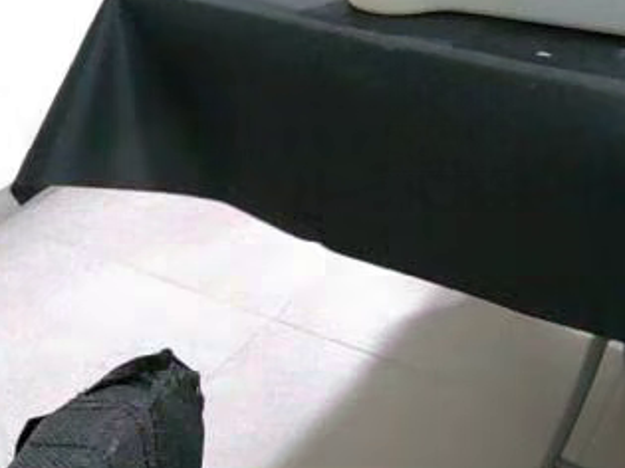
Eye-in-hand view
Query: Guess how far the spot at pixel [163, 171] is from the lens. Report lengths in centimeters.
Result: Around 47 cm.
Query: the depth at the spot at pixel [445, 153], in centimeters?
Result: That's 35 cm.
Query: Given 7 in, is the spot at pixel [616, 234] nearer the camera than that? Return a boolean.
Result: false
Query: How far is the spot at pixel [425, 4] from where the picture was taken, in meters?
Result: It's roughly 0.39 m from the lens.
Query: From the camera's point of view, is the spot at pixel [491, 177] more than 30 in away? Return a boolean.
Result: false
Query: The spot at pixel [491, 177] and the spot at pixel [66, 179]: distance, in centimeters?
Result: approx 25 cm
